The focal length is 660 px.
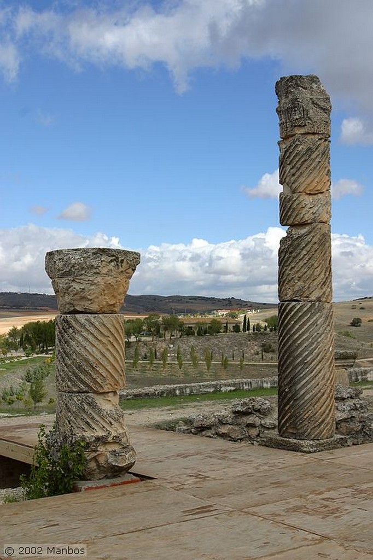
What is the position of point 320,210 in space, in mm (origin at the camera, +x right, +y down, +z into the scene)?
(1655, -853, 8086)

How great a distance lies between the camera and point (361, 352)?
111 ft

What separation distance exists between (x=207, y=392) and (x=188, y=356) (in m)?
19.3

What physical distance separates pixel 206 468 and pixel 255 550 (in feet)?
8.69

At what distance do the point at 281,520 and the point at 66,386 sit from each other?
8.06ft

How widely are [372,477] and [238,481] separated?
129 cm

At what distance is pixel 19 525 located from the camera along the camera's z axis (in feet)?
16.1

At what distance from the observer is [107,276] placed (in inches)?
250

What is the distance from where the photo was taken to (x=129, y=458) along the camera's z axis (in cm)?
636

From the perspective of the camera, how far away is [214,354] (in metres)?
37.3

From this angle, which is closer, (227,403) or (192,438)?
(192,438)

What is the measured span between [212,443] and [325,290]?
8.09 ft

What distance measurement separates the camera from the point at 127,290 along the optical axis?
655 centimetres

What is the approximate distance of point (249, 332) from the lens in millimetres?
40500

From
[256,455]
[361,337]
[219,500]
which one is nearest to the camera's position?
[219,500]

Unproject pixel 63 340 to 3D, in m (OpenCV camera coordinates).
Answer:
(-1.19, 0.59, 6.35)

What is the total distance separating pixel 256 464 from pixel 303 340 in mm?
1628

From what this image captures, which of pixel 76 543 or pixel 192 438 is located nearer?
pixel 76 543

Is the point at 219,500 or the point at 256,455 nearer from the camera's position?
the point at 219,500

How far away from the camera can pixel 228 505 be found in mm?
5383

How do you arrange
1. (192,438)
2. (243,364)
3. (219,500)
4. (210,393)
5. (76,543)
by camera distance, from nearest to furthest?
(76,543) < (219,500) < (192,438) < (210,393) < (243,364)

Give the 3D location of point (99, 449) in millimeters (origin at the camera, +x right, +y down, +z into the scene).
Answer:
(-821, 1602, 6211)

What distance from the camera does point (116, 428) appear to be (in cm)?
634
